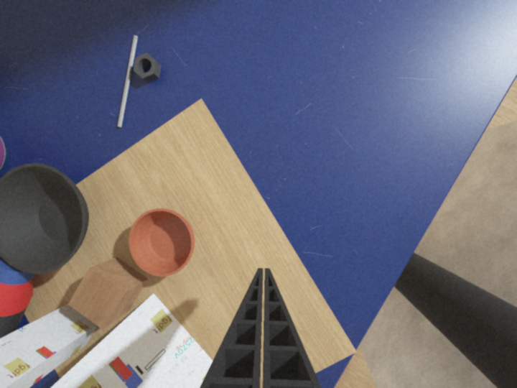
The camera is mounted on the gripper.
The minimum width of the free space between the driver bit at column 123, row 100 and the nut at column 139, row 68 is 0.7 centimetres.
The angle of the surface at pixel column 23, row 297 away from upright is 0°.
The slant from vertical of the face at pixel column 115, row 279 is 0°.
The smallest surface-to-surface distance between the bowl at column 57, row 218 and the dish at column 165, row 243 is 3.4 centimetres.
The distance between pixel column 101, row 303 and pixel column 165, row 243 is 6.6 centimetres.
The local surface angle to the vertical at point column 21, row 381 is 0°.
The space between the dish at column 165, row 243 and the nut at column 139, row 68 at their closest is 11.4 centimetres.
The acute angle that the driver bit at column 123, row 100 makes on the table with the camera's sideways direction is 78°.
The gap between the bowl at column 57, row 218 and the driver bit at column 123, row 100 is 6.0 centimetres.
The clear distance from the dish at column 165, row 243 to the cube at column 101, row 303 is 1.8 centimetres.
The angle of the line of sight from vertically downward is 7°.
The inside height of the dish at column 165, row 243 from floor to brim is 1.9 centimetres.
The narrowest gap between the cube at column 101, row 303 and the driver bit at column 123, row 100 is 12.0 centimetres.
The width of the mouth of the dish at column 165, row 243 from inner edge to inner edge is 5.2 centimetres.
